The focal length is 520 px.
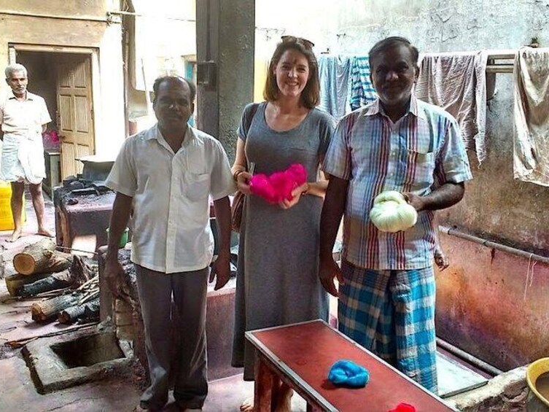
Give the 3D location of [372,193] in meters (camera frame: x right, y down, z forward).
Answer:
(0.47, -0.06, 2.48)

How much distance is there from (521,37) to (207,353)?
12.2 ft

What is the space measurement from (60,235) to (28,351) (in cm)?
279

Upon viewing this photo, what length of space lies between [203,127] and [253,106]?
4.58ft

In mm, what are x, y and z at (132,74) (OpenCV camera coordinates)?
(-2774, -2561, 10244)

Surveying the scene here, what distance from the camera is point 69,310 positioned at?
491 cm

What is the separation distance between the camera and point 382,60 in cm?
238

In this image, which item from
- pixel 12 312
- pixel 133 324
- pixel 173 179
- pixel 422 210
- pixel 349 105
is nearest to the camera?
pixel 422 210

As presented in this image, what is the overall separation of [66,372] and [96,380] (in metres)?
0.23

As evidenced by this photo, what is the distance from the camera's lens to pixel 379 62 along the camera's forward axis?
2.40 metres

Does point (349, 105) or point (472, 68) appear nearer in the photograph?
point (472, 68)

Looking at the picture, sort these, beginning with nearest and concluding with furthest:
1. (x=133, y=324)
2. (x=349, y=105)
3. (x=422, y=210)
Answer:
1. (x=422, y=210)
2. (x=133, y=324)
3. (x=349, y=105)

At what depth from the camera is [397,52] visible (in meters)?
2.35

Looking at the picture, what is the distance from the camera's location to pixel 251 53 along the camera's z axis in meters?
4.16

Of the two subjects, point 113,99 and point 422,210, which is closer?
point 422,210

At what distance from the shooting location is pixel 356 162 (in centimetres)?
254

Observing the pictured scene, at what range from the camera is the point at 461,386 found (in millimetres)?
3814

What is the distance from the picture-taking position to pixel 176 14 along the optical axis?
33.0 feet

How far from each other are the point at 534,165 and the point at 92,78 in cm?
779

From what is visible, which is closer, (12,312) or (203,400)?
(203,400)

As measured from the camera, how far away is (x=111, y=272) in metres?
3.16

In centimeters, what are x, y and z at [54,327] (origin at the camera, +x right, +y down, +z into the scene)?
(-203, 112, 483)

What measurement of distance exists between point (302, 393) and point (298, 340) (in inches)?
16.3
